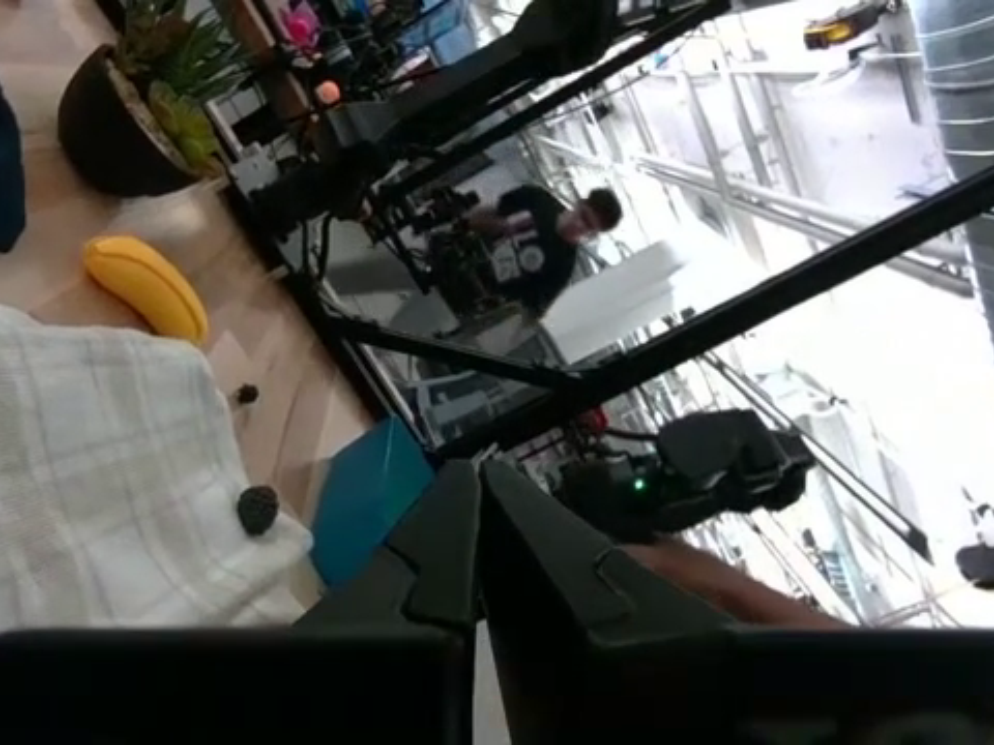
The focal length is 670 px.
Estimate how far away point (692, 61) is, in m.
4.02
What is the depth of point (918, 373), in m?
3.34
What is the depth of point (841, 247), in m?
0.72
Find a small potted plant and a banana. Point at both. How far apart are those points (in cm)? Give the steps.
Small potted plant: at (139, 143), depth ≈ 43.7 cm
Banana: at (129, 270), depth ≈ 40.2 cm
Gap in the image plane ≈ 8.9 cm
Depth gap = 43.7 - 40.2 = 3.5 cm
Straight-line distance = √(gap in the image plane² + depth gap²) = √(8.9² + 3.5²) = 9.6 cm
